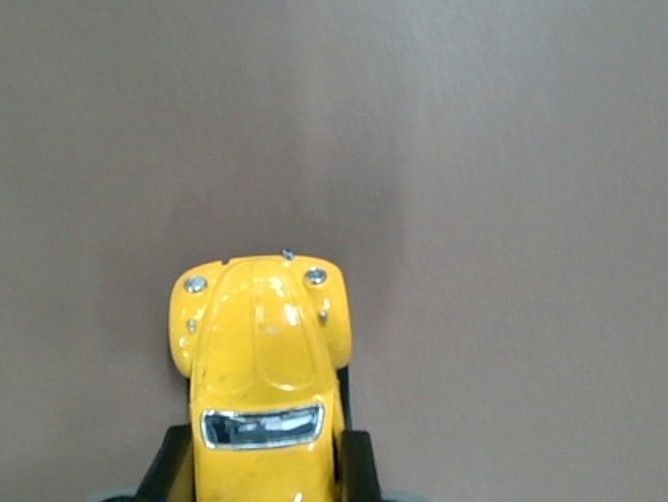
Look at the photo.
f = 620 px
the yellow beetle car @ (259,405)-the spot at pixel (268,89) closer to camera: The yellow beetle car @ (259,405).
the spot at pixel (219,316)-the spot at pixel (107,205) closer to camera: The spot at pixel (219,316).
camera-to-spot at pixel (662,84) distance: 18.2 centimetres.
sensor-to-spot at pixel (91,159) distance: 17.5 centimetres.
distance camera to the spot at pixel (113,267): 17.8 centimetres.
